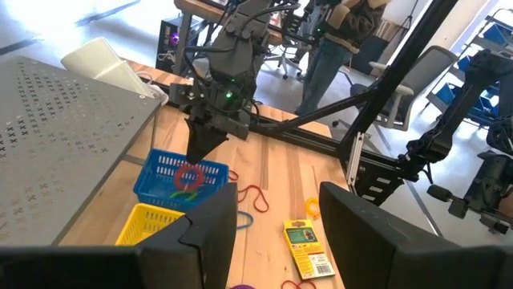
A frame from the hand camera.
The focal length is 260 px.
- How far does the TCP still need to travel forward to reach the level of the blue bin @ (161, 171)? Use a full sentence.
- The approach-axis offset between the TCP and the blue bin @ (161, 171) is 366 millimeters.
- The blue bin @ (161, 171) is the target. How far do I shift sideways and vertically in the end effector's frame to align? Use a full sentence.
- The gripper should go 202 millimeters to the left and 164 millimeters down.
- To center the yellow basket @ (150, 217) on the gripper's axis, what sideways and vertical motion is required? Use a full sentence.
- Pointing the fingers straight at the yellow basket calls for a shift of 179 millimeters to the left and 185 millimeters down.
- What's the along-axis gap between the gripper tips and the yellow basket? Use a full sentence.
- In the pointing direction, the distance still to close between the jaws and the yellow basket is 243 millimeters.
